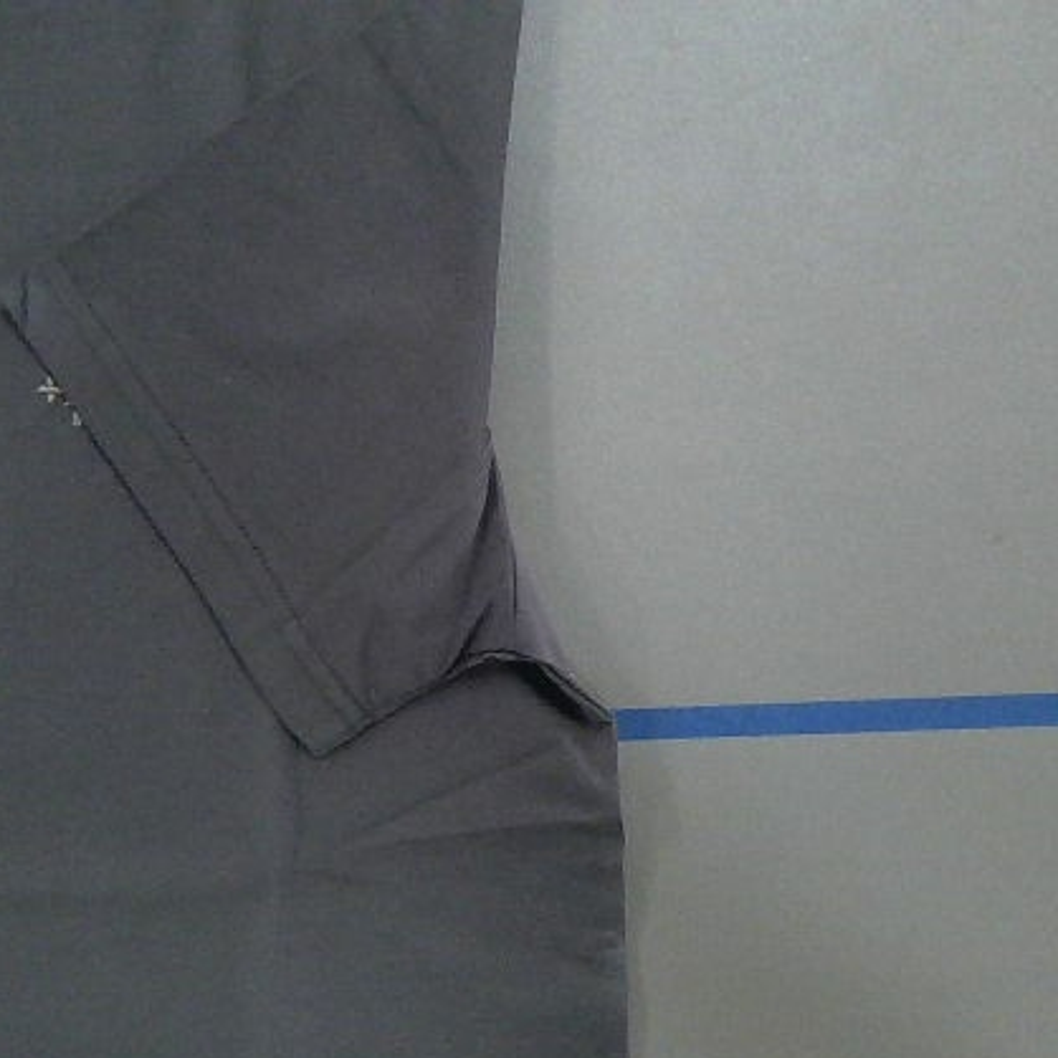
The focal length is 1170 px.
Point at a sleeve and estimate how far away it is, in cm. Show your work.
Pixel: (261, 335)
Opposite edges: (253, 104), (335, 744)
Size in the image = √((335 - 253)² + (744 - 104)²) = 645 px
True size ≈ 19.6 cm
Depth = focal length × true size / size in the image = 1170 × 19.6 / 645 = 35.6 cm
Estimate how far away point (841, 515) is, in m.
0.35
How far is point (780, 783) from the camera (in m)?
0.36
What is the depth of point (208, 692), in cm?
36.4
